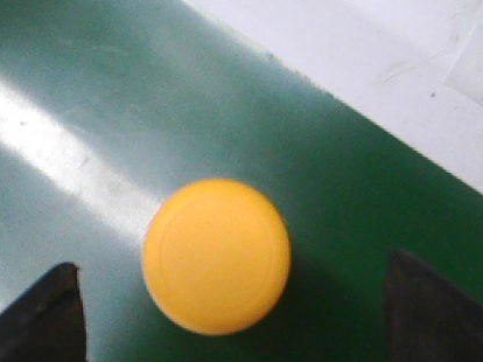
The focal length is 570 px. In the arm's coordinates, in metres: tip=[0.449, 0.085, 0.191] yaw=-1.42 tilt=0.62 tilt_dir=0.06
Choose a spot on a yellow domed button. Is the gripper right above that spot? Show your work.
Yellow domed button: at (215, 263)
Spot straight below the gripper: (235, 302)
Gap right in the image ≈ -0.005 m
Gap up in the image ≈ 0.009 m
Image right, in the arm's axes = (cos(yaw), sin(yaw)) = (cos(-1.42), sin(-1.42)) = (0.150, -0.989)
Image up, in the arm's axes = (-sin(yaw), cos(yaw)) = (0.989, 0.150)
Move = gap right × image right + gap up × image up = -0.005 × (0.150, -0.989) + 0.009 × (0.989, 0.150) = (0.008, 0.006) m
Target = tip + move = (0.449, 0.085) + (0.008, 0.006) = (0.457, 0.091) m
Distance to move = √(0.008² + 0.006²) = 0.010 m
Lined up (within 0.02 m)? 0.010 < 0.02, so yes
